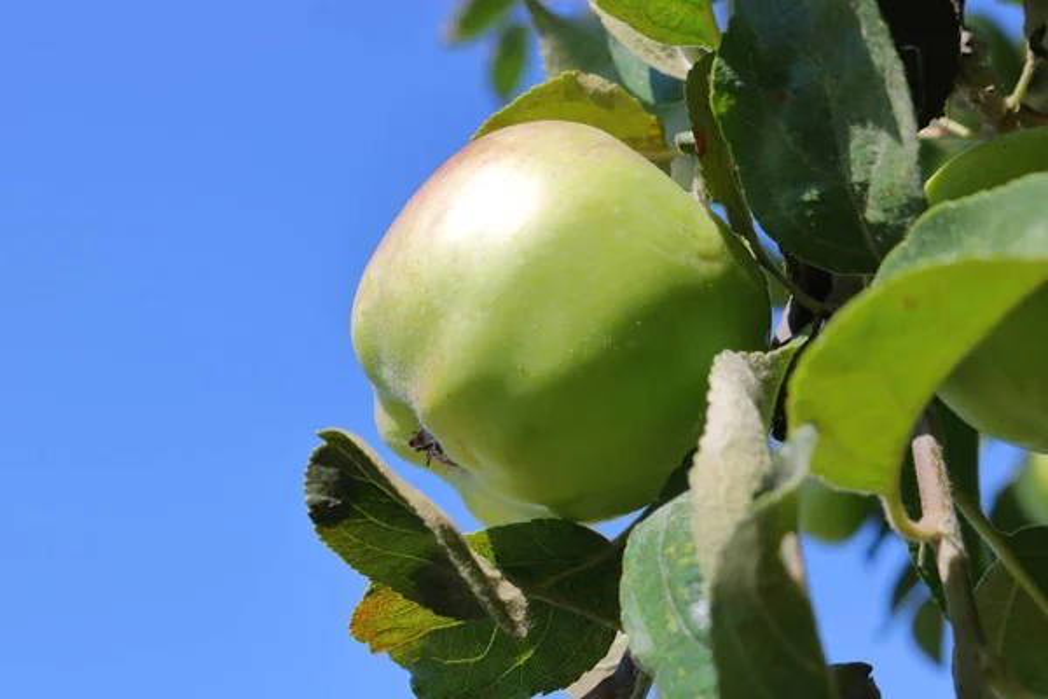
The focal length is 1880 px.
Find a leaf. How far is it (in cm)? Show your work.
Position in the image: (736, 442)
Edge pixels: (703, 568), (758, 353)
Size in the image = √((758 - 703)² + (568 - 353)²) = 222 px
Physical size ≈ 3.1 cm
Distance from the camera = focal length × physical size / size in the image = 1880 × 3.1 / 222 = 26.3 cm
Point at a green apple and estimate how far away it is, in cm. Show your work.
Position in the image: (551, 324)
Edge pixels: (428, 467), (669, 180)
Size in the image = √((669 - 428)² + (467 - 180)²) = 375 px
Physical size ≈ 6.4 cm
Distance from the camera = focal length × physical size / size in the image = 1880 × 6.4 / 375 = 32.1 cm
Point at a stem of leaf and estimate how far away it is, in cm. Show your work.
Position in the image: (772, 266)
Edge pixels: (725, 207), (821, 315)
Size in the image = √((821 - 725)² + (315 - 207)²) = 144 px
Physical size ≈ 2.7 cm
Distance from the camera = focal length × physical size / size in the image = 1880 × 2.7 / 144 = 35.2 cm
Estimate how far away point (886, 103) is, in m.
0.311
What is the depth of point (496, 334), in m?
0.317
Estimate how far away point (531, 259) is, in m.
0.318
